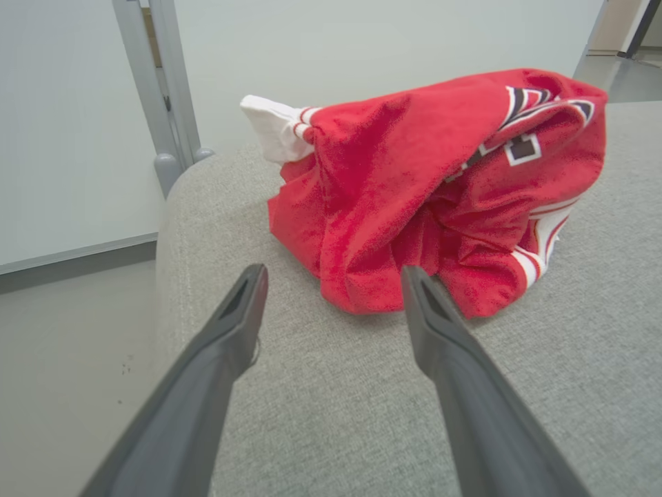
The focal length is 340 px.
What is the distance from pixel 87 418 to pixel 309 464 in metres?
0.53

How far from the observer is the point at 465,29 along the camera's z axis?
726 mm

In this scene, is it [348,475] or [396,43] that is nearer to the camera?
[348,475]

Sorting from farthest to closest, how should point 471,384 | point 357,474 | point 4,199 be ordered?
point 4,199 > point 357,474 > point 471,384

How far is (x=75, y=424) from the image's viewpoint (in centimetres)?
47.3

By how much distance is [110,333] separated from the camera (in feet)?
1.99

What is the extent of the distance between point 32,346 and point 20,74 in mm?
453

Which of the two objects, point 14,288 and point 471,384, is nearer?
point 471,384

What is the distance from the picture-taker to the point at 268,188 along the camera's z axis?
0.30 meters

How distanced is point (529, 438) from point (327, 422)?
0.360 ft

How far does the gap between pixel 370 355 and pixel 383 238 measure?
0.199 ft

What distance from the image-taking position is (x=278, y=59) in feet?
2.03

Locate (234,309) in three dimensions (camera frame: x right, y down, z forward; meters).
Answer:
(-0.027, 0.017, 0.091)

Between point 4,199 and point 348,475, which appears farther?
point 4,199

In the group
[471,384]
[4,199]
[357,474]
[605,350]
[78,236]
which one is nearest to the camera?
[471,384]

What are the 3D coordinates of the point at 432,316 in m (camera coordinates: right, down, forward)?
(0.026, 0.017, 0.086)

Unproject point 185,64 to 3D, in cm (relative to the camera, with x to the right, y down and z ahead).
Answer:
(-23.9, -30.2, 56.3)

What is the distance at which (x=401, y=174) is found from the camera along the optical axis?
0.513ft

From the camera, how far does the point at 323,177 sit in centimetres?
17.9

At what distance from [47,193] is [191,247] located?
49.8 cm

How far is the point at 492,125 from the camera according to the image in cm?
15.0

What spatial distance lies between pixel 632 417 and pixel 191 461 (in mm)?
184

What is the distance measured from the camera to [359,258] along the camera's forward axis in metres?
0.16
